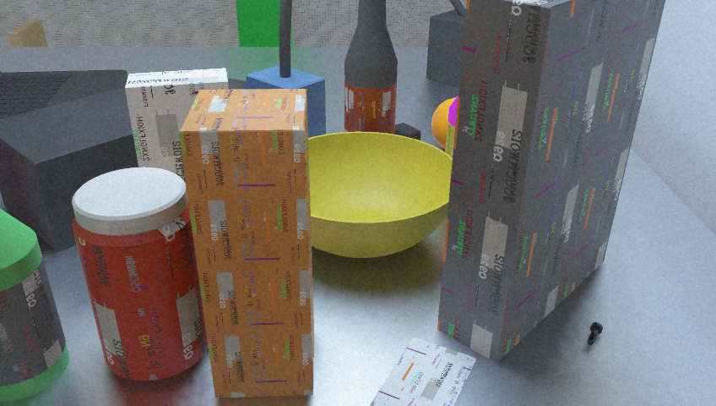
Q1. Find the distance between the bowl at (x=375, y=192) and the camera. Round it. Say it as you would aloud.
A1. Seventy-one centimetres

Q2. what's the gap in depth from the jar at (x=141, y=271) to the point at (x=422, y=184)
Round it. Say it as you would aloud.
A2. Twenty-six centimetres

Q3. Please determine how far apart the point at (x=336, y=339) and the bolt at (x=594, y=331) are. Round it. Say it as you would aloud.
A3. Twenty-one centimetres

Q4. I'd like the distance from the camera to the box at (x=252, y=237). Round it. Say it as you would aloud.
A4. Forty centimetres

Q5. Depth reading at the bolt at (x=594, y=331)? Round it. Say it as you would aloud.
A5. Fifty-three centimetres

